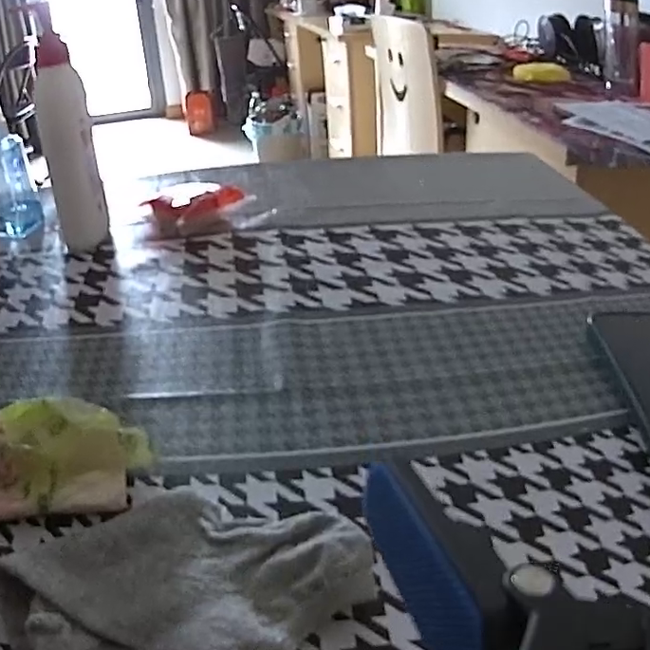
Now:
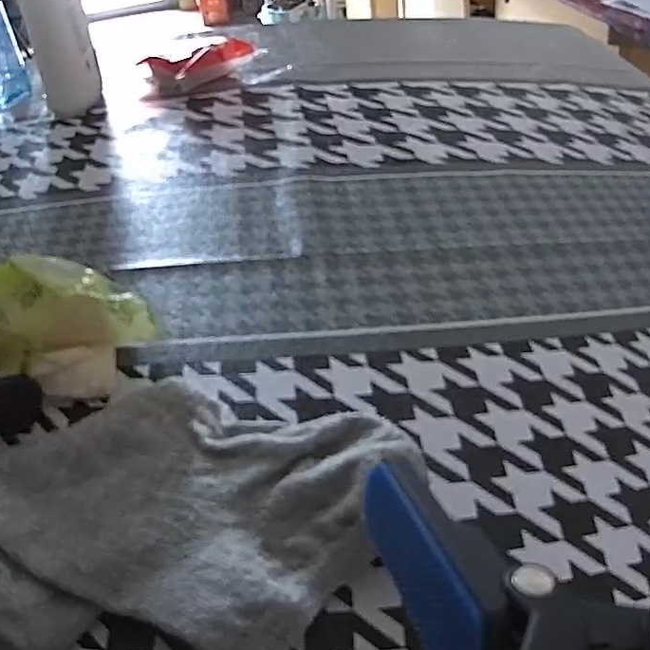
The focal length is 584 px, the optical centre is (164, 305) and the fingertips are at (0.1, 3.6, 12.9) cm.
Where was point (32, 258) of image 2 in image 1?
[59, 393]
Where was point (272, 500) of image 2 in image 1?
[261, 574]
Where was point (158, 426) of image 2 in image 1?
[174, 522]
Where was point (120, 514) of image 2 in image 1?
[150, 586]
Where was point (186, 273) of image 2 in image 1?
[190, 403]
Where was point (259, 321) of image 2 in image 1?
[248, 443]
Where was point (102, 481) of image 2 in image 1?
[133, 562]
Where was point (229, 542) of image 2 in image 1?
[230, 603]
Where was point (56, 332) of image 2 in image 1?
[77, 457]
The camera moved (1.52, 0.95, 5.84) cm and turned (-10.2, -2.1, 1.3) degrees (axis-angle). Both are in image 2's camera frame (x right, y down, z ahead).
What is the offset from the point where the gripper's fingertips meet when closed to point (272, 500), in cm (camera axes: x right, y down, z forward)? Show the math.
Same point in image 1: (261, 574)
Lens distortion: too large to triangulate
Depth by eye ≈ 14.0 cm
Right of the camera ≈ 2.7 cm
Down from the camera ≈ 4.9 cm
From the fingertips = (right, down, depth) − fingertips = (2.7, 4.9, 14.0) − (0.1, 3.6, 12.9) = (2.6, 1.3, 1.1) cm
Between the fingers? maybe
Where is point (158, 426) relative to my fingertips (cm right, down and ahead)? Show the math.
Same point in image 1: (174, 522)
Lens distortion: small
Without the rotation = (174, 522) rotated by (10.2, 2.1, -1.3) degrees = (198, 410)
Disparity in x = 198 − 158 = 40 px
Pixels from centre = 198 − 164 = 34 px
Depth = (focal length × move right − pixels from centre × move ahead) ÷ disparity = (584 × 1.52 − 34 × 5.84) ÷ 40 = (887.68 − 198.56) ÷ 40 = 689.12 ÷ 40 = 17.2 cm
Right of the camera = (x − centre x) × depth ÷ focal length = (158 − 164) × 17.2 ÷ 584 = -0.2 cm
Down from the camera = (y − centre y) × depth ÷ focal length = (426 − 305) × 17.2 ÷ 584 = 3.6 cm
From the fingertips = (right, down, depth) − fingertips = (-0.2, 3.6, 17.2) − (0.1, 3.6, 12.9) = (-0.3, 0.0, 4.3) cm
Between the fingers? no
